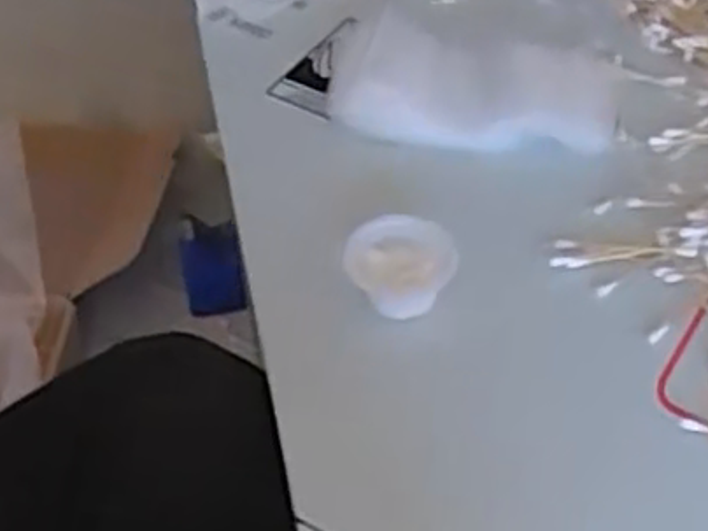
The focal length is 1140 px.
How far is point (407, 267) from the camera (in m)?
0.552
